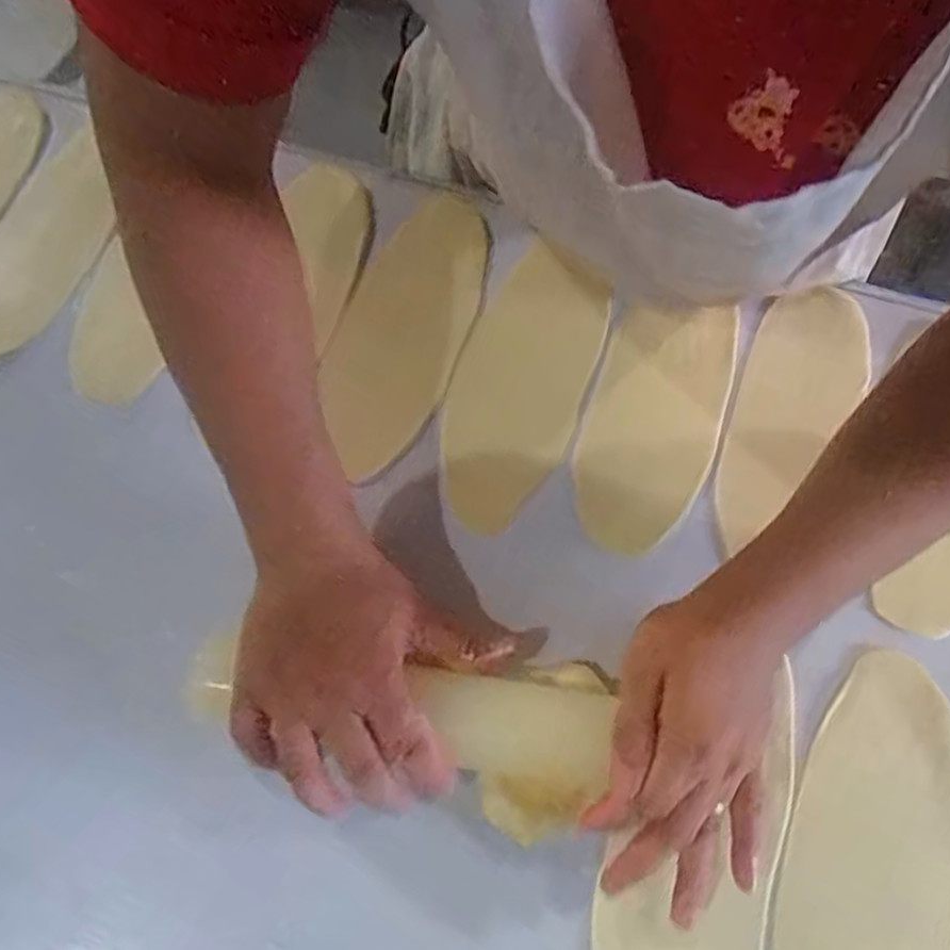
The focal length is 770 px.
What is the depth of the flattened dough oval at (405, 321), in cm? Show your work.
Endpoints: (474, 203), (346, 475)
Real span ≈ 21.4 cm
Span in the image = √((474 - 346)² + (475 - 203)²) = 301 px
Depth = focal length · real span / span in the image = 770 · 21.4 / 301 = 54.7 cm
